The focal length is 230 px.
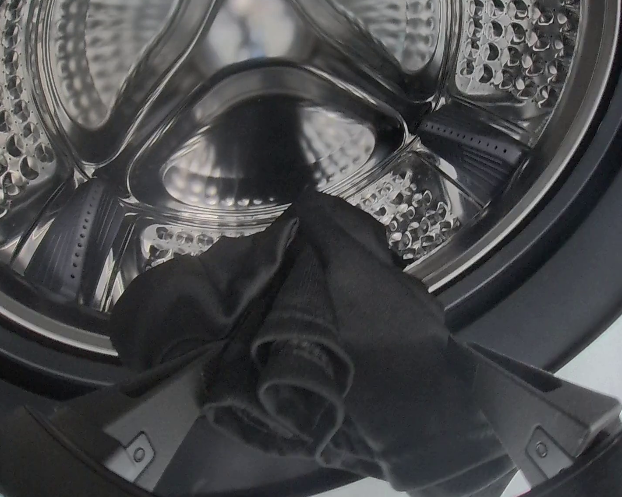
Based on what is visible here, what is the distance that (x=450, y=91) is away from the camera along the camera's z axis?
0.232m

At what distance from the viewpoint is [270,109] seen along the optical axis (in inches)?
8.71

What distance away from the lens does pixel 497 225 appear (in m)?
0.106

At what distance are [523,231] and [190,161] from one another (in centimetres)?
32.2

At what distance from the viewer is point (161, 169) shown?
24.3cm

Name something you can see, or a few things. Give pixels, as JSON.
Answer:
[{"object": "dark garment", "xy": [370, 329]}, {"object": "door seal", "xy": [614, 224]}, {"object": "drum", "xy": [246, 25]}]

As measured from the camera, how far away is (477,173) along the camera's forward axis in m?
0.196

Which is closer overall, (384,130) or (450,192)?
(450,192)

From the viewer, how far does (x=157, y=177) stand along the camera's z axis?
0.812 feet

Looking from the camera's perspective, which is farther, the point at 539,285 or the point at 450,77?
the point at 450,77

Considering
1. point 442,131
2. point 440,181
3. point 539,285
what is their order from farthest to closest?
point 440,181 > point 442,131 > point 539,285

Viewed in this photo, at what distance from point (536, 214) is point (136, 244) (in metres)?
0.359

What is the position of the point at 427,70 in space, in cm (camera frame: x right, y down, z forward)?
(15.2, -23.9, 22.6)

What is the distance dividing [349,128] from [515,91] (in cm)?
20.8

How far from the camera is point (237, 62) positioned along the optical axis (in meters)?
0.168

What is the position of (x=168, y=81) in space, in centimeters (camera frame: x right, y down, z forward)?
(-14.1, -15.5, 16.5)

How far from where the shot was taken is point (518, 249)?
93 millimetres

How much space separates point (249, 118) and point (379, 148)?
190 millimetres
